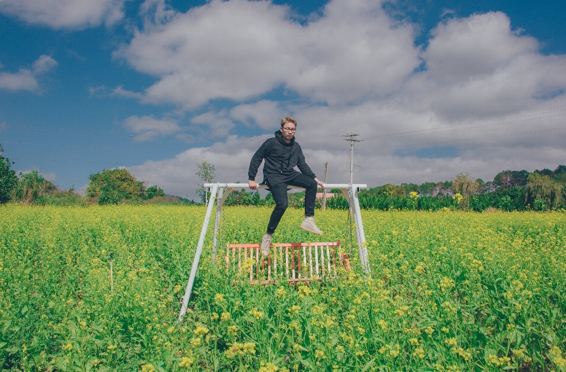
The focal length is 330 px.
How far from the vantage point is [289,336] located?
271 cm

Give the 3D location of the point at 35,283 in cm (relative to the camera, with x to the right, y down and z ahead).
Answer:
(-368, 146, 489)

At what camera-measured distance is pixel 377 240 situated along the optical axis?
7668 mm

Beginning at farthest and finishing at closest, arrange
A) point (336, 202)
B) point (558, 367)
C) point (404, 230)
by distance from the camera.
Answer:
point (336, 202) → point (404, 230) → point (558, 367)

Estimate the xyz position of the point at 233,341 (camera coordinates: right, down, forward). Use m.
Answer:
(-0.45, 1.39, 2.95)

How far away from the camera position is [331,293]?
414 cm

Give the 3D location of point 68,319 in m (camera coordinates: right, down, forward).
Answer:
(-2.45, 1.52, 3.77)

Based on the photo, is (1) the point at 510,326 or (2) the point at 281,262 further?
(2) the point at 281,262

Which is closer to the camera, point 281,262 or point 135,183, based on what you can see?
point 281,262

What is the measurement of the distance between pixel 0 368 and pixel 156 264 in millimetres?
3216

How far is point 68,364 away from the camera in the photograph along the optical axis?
8.94 ft

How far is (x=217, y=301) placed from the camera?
2.88 meters

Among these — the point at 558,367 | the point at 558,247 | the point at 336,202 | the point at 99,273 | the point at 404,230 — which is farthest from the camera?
the point at 336,202

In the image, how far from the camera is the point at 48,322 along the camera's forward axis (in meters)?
3.80

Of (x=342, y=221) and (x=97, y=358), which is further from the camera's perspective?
(x=342, y=221)

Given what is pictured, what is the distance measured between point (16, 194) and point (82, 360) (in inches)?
1271

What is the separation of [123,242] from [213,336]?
212 inches

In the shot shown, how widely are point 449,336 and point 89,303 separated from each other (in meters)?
3.90

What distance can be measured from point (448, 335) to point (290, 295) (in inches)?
58.8

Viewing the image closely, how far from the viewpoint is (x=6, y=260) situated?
5.77 meters

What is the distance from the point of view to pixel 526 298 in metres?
3.32

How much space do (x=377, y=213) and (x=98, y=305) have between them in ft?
57.5

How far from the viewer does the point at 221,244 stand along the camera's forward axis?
5.07m
